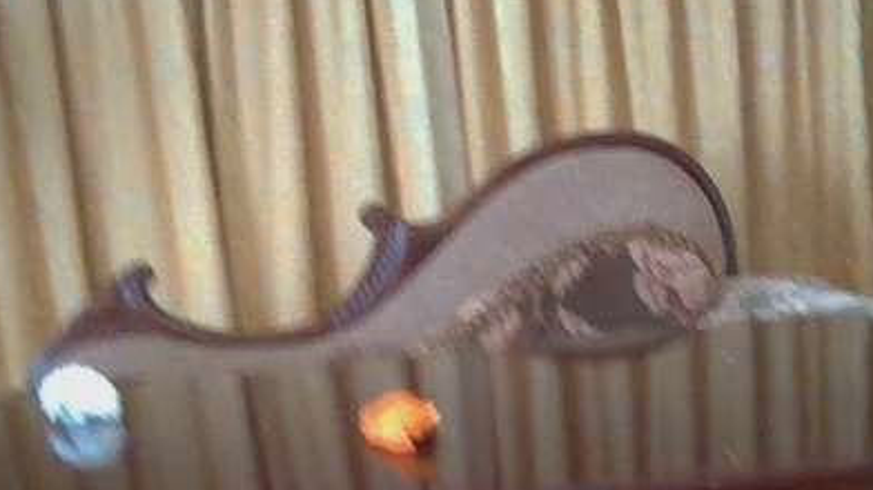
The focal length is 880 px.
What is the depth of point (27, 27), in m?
2.389
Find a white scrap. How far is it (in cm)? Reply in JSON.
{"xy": [81, 397], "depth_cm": 70.1}
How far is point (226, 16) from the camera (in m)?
2.420
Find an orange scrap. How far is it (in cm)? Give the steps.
Pixel: (404, 419)
Endpoints: (359, 424), (439, 424)
Size in the image = 439 - 359 = 80 px
Physical size: about 5.2 cm
Depth = focal length * physical size / size in the image = 880 * 5.2 / 80 = 57.2 cm
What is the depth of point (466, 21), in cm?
245.1
